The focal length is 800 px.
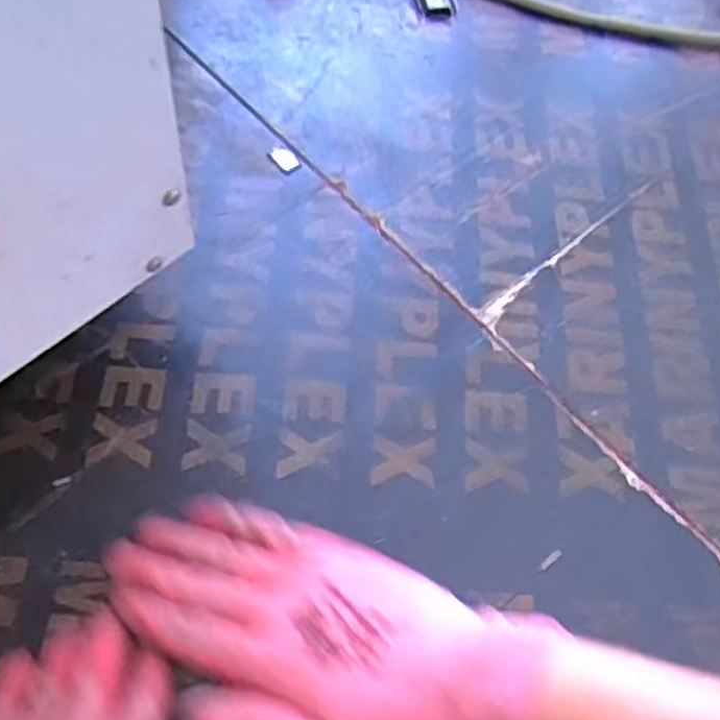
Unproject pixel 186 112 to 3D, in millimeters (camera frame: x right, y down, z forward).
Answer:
(-107, -152, 491)

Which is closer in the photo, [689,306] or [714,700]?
[714,700]

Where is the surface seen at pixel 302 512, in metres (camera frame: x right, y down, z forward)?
(-0.028, 0.073, 0.381)

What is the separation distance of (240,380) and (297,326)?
0.143ft

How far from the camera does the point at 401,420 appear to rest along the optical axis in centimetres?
40.8

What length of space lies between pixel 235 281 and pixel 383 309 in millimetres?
83

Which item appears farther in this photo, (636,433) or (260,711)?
(636,433)

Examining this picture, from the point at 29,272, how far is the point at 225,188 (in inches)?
7.01

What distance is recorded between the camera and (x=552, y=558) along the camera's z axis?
14.92 inches

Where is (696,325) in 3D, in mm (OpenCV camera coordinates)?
(187, -19, 450)

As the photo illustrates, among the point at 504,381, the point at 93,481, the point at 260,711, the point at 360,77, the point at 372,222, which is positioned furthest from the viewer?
the point at 360,77

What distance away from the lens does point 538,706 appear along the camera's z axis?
290 millimetres

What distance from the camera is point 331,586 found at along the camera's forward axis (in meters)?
0.338

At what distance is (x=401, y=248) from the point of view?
18.04 inches

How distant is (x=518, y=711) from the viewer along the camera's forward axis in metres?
0.292

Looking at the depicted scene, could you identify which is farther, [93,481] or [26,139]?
[93,481]

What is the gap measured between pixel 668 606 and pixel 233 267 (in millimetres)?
280

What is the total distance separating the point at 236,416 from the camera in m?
0.405

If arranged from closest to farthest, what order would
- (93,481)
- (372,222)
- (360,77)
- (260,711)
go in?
(260,711) → (93,481) → (372,222) → (360,77)

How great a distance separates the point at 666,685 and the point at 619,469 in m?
0.135

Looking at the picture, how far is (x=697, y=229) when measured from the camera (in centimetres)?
48.8

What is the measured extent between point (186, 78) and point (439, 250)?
198 mm

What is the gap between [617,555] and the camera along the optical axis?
15.03 inches
